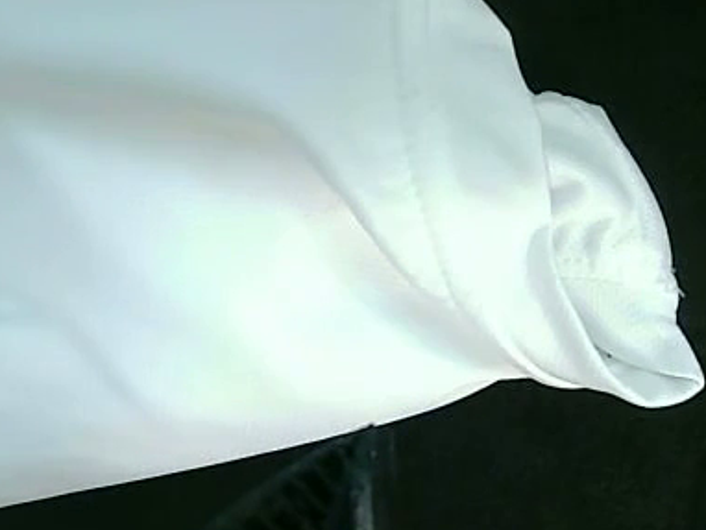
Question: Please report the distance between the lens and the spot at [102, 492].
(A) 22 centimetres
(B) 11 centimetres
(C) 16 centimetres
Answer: A

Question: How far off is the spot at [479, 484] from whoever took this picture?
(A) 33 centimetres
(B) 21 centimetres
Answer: B

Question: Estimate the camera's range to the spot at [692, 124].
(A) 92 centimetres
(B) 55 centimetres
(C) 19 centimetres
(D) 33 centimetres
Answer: C

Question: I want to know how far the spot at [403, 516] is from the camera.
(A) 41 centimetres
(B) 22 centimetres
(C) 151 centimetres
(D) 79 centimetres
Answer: B

